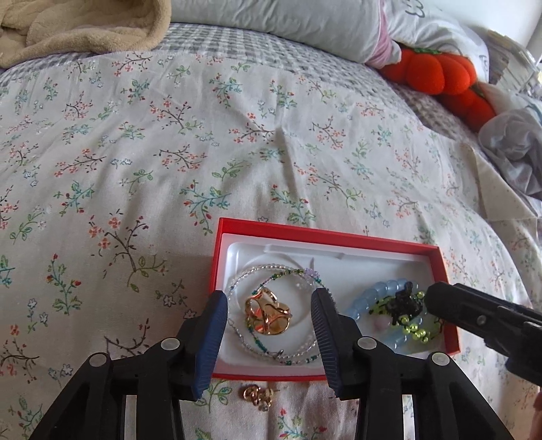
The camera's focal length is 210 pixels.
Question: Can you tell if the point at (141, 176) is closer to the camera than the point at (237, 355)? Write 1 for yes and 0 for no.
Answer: 0

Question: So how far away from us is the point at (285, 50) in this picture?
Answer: 0.417 m

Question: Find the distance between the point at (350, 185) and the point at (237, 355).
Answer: 0.216 m

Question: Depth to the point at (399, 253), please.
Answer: 0.177 m

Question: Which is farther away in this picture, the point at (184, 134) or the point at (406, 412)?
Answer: the point at (184, 134)

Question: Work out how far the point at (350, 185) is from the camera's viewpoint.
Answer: 0.268 m

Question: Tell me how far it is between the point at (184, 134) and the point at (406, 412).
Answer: 0.370 m

